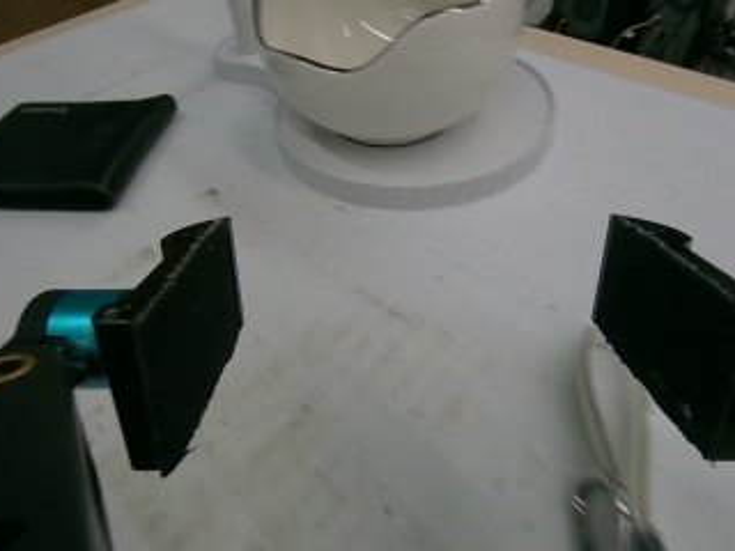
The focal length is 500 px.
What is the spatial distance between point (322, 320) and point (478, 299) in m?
0.067

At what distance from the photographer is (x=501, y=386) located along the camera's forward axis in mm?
183

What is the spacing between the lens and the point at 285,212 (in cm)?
26.0

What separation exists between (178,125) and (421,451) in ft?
0.870

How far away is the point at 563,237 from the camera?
0.763 feet

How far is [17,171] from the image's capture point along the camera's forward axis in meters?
0.279

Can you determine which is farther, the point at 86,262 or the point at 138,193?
the point at 138,193

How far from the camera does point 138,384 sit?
0.073 meters

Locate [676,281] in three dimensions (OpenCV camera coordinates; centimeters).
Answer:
(5.4, 0.1, 8.5)

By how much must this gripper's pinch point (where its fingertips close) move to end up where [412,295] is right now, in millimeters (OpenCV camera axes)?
(8, 2, 104)

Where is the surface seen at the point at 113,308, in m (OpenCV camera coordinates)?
(-0.038, 0.005, 0.075)

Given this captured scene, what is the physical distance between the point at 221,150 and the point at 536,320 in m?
0.210

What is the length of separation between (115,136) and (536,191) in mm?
241

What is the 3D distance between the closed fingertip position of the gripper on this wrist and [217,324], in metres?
0.043

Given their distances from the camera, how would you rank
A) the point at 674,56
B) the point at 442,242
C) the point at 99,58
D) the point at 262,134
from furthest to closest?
1. the point at 674,56
2. the point at 99,58
3. the point at 262,134
4. the point at 442,242

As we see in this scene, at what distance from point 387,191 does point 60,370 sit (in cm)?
19.8

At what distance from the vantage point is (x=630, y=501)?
0.152m

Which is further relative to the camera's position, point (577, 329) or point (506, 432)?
point (577, 329)

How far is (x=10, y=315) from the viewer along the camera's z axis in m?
0.229

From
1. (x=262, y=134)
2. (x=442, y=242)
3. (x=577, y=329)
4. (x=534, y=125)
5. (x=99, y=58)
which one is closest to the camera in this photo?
(x=577, y=329)

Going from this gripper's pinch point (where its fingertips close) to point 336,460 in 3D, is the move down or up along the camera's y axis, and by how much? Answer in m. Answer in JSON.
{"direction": "down", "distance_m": 0.057}

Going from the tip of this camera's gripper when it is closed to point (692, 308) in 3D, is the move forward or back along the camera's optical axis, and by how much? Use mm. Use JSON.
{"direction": "back", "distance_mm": 31}

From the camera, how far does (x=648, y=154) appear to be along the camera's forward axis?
0.270 meters

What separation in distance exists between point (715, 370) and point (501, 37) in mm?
188

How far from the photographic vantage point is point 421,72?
0.213 m

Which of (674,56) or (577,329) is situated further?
(674,56)

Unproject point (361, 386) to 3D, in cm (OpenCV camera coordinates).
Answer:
(-0.2, 4.2, 18.8)
